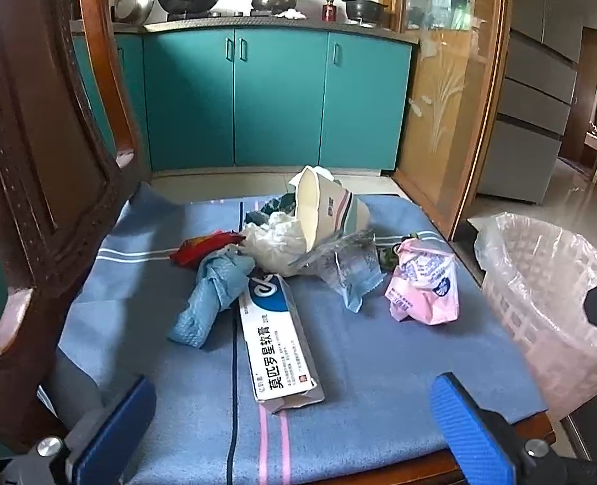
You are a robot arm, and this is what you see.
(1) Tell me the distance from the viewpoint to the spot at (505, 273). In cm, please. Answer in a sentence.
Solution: The depth is 29 centimetres.
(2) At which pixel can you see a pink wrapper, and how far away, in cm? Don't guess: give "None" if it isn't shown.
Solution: (424, 280), 27 centimetres
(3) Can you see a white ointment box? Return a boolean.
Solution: true
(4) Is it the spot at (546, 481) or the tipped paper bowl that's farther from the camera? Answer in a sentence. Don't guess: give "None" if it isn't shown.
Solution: The tipped paper bowl sits farther back.
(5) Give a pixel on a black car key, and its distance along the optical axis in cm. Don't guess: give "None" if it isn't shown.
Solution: None
